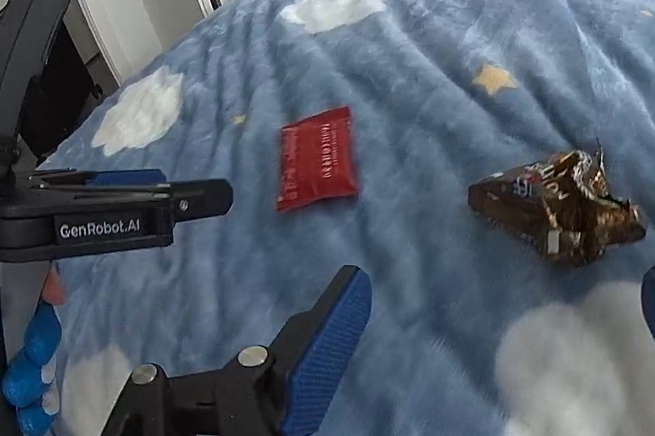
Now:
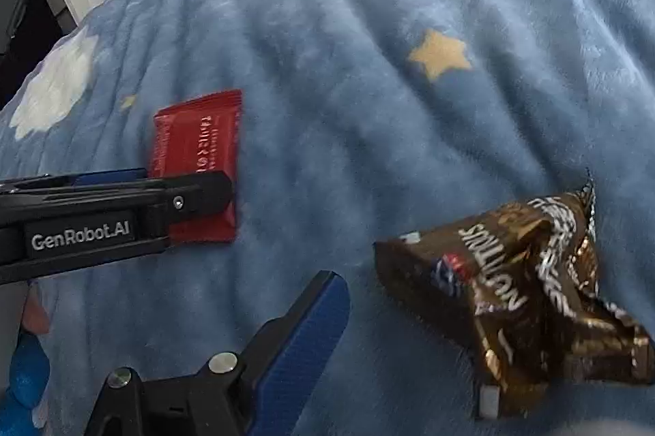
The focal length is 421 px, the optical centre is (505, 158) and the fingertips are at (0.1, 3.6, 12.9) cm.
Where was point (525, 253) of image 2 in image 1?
[565, 171]
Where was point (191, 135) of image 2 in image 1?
[315, 136]
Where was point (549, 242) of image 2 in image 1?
[578, 163]
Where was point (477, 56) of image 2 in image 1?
[518, 79]
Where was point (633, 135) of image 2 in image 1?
[625, 120]
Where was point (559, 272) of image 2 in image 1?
[585, 182]
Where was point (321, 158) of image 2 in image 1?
[421, 145]
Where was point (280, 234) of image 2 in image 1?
[397, 191]
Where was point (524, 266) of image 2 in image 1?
[565, 178]
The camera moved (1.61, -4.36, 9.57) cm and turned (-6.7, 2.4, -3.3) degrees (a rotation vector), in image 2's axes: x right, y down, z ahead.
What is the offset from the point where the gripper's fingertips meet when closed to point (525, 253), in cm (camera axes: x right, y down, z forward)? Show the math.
Match in image 1: (565, 171)
Lens distortion: small
Without the rotation = (565, 171) rotated by (6.7, -2.4, 3.3) degrees = (548, 125)
Parallax in y = 125 - 253 = -128 px
Pixels from centre = 125 - 158 = -33 px
Depth = (focal length * move down - pixels from centre * move ahead) / parallax = (421 * (-4.36) - (-33) * 9.57) / (-128) = (-1835.56 - (-315.81)) / (-128) = -1519.75 / (-128) = 11.9 cm
Right of the camera = (x - centre x) * depth / focal length = (525 - 505) * 11.9 / 421 = 0.6 cm
Down from the camera = (y - centre y) * depth / focal length = (253 - 158) * 11.9 / 421 = 2.7 cm
Offset = (right, down, depth) - fingertips = (0.6, 2.7, 11.9) - (0.1, 3.6, 12.9) = (0.5, -0.9, -1.0) cm
Would closing now pinch that exact spot? maybe
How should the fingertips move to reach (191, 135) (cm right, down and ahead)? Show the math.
Match in image 1: (315, 136)
Lens distortion: too large to triangulate
Depth by eye ~ 16.8 cm
Right of the camera ~ -15.8 cm
Down from the camera ~ -1.2 cm
Offset = (right, down, depth) - fingertips = (-15.8, -1.2, 16.8) - (0.1, 3.6, 12.9) = (-15.9, -4.8, 3.9) cm
Would closing now pinch that exact spot? no
